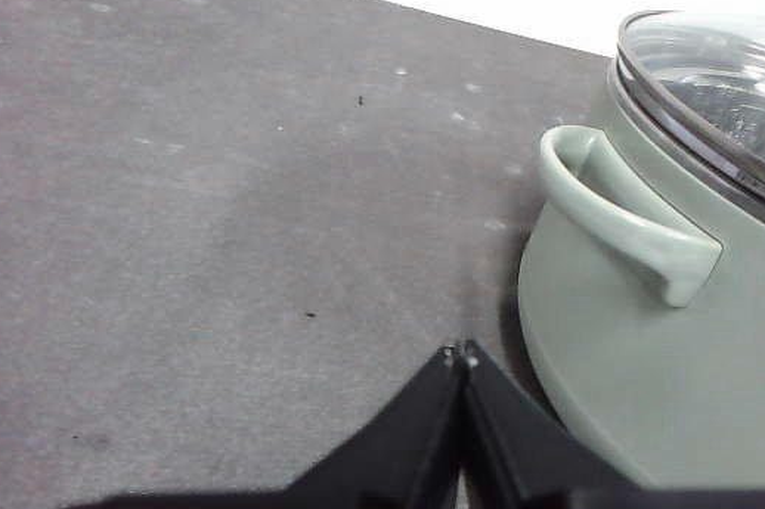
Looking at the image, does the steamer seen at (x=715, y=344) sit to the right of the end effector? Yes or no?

yes

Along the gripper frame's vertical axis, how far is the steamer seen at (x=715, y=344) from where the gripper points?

down by 3.1 centimeters

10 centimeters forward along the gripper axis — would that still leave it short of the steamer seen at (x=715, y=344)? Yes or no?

no

